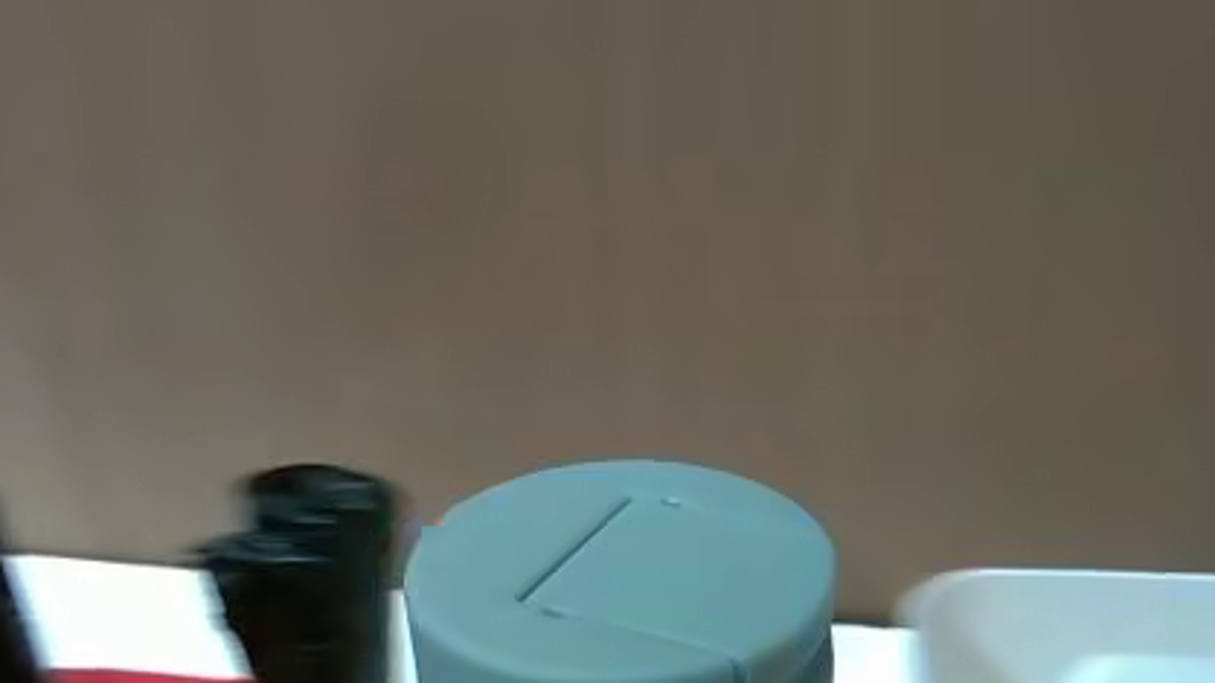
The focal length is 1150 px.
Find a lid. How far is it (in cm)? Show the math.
Pixel: (623, 617)
Edges: (417, 652), (829, 652)
Size in the image = 829 - 417 = 412 px
Actual size ≈ 4.1 cm
Depth = focal length · actual size / size in the image = 1150 · 4.1 / 412 = 11.4 cm
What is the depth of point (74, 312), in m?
0.52
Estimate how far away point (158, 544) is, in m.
0.59
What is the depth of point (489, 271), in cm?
47.5
